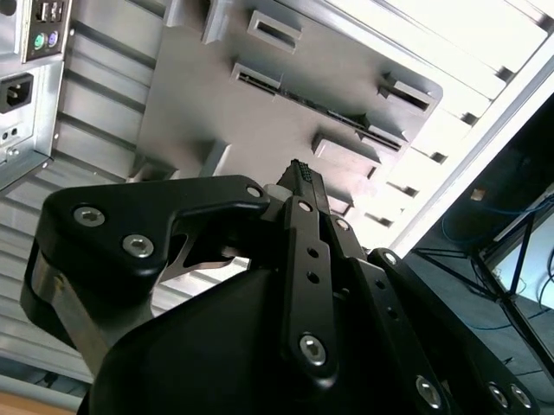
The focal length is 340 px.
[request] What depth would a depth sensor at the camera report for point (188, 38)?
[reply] 25.7 cm
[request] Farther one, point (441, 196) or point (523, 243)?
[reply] point (523, 243)
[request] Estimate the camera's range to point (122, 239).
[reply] 7.5 cm
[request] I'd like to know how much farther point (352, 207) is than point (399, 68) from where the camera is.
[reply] 5.3 cm
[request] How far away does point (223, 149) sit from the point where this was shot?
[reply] 29.5 cm
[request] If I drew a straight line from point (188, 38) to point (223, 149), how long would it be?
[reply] 8.9 cm
